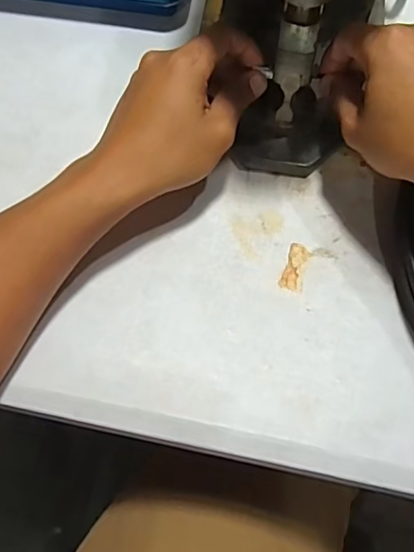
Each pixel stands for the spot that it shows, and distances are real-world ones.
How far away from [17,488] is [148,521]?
665mm

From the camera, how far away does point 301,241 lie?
376 millimetres

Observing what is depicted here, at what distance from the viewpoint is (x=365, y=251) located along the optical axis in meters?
0.374

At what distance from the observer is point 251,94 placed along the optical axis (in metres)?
0.350

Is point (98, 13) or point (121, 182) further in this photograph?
point (98, 13)

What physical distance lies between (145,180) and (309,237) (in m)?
0.131

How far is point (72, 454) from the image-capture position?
103.7cm

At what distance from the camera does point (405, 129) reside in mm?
280

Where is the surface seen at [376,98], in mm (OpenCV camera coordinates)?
(97, -101, 288)

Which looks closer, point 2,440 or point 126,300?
point 126,300

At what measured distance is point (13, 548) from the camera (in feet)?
3.263

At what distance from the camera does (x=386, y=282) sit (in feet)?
1.201

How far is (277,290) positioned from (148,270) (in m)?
0.089

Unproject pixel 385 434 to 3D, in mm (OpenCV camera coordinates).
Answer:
(105, 89, 336)

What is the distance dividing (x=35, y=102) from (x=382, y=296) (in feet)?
0.989

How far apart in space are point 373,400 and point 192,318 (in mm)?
121

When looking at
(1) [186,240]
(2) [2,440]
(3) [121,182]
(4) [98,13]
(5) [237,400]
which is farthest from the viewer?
(2) [2,440]

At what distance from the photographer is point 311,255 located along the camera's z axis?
37.3 cm

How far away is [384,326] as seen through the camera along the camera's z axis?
35.5 cm

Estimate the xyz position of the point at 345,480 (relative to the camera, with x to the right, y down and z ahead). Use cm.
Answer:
(7.9, 11.2, 33.0)

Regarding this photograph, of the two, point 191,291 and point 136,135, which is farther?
point 191,291

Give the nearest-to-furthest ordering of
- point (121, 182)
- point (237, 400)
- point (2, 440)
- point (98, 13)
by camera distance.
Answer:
1. point (121, 182)
2. point (237, 400)
3. point (98, 13)
4. point (2, 440)

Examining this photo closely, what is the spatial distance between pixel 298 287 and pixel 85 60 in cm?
25.7
